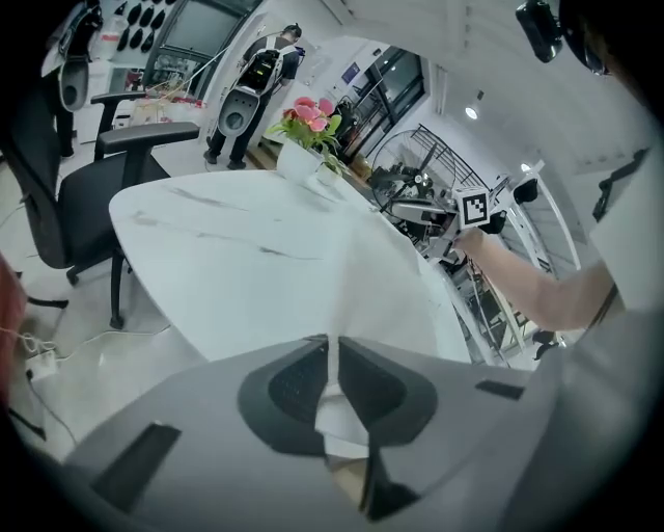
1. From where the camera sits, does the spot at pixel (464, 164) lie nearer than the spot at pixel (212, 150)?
No.
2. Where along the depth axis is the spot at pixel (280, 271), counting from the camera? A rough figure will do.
Roughly 14 cm.
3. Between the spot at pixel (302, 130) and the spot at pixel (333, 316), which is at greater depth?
The spot at pixel (302, 130).
